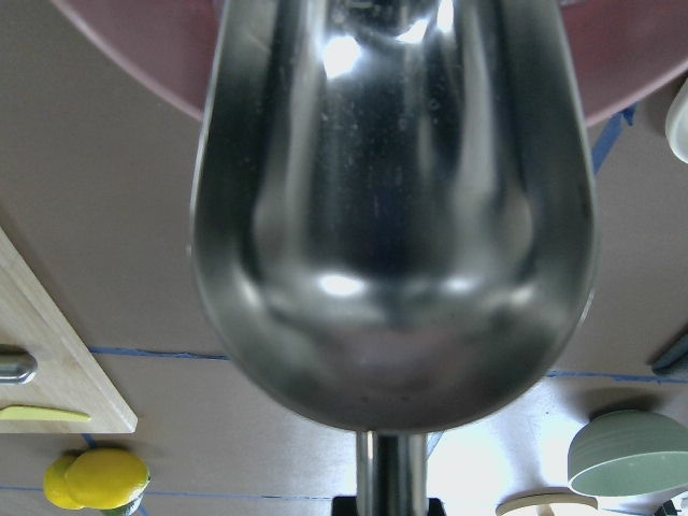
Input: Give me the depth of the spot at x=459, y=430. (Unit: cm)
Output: 54.7 cm from the camera.
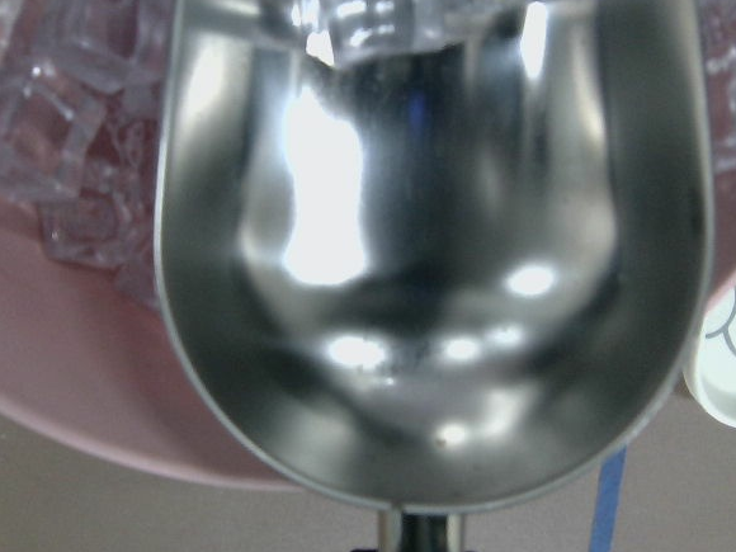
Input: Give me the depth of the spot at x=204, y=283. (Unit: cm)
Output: 11.0 cm from the camera.
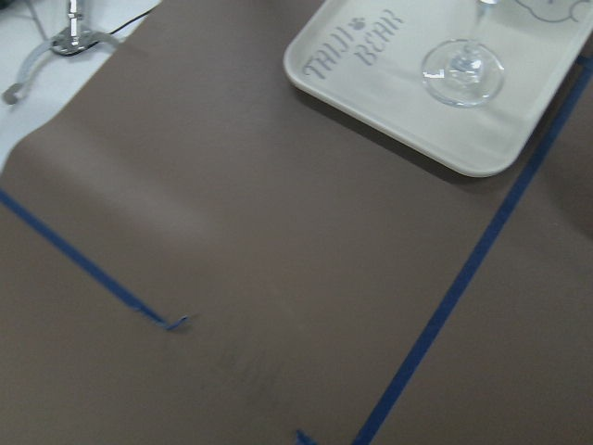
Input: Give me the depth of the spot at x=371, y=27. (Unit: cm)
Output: 41.9 cm from the camera.
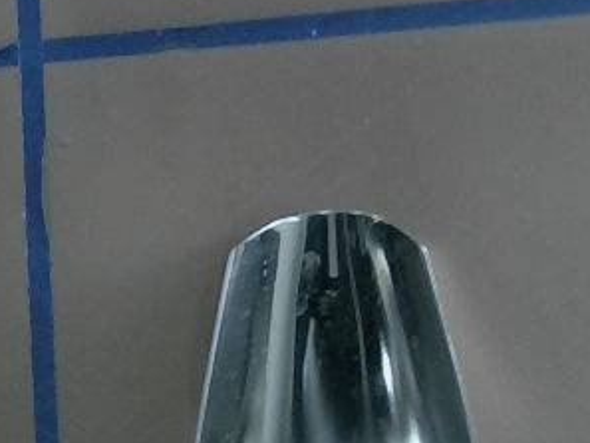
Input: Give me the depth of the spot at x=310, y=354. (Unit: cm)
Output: 32.6 cm from the camera.
